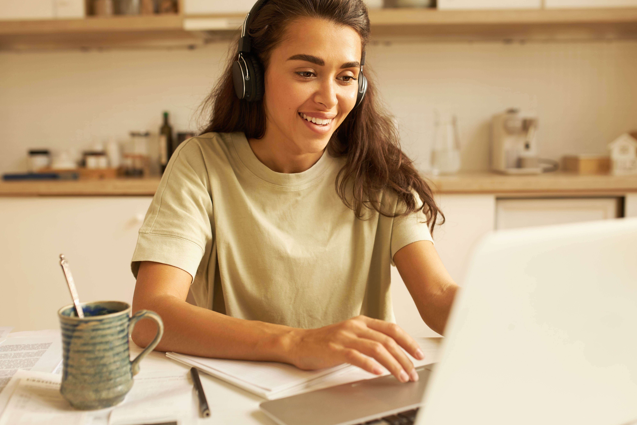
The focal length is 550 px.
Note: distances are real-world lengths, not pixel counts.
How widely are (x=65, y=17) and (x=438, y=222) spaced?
184 centimetres

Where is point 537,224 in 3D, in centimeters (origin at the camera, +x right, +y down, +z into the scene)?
(92, 5, 233)

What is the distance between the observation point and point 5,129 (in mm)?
2844

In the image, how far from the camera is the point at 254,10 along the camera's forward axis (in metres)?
1.18

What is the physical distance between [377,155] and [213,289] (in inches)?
18.7

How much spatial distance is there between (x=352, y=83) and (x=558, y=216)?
4.91 feet

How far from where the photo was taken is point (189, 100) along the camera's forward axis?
283cm

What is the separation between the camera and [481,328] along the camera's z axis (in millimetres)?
420

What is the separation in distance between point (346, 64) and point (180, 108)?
190 centimetres

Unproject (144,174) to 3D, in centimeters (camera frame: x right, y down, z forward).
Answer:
(-86, -19, 273)

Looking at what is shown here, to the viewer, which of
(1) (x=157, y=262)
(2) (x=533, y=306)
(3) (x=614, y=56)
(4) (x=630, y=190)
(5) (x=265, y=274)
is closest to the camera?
(2) (x=533, y=306)

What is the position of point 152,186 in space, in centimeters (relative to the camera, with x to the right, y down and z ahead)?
(-68, -11, 225)

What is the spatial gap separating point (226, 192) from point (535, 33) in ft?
6.86

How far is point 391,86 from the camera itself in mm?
2828

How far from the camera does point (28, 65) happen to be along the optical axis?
2.82 meters

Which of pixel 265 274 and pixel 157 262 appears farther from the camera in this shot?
pixel 265 274

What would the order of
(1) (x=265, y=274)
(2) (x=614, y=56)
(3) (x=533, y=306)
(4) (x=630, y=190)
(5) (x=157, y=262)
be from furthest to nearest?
(2) (x=614, y=56)
(4) (x=630, y=190)
(1) (x=265, y=274)
(5) (x=157, y=262)
(3) (x=533, y=306)

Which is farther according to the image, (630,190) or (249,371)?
(630,190)

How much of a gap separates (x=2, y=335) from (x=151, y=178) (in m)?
1.62

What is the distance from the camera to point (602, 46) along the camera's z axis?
277cm

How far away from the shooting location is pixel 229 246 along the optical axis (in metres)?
1.18

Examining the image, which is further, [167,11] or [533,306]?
[167,11]

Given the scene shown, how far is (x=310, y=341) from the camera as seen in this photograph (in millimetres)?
760
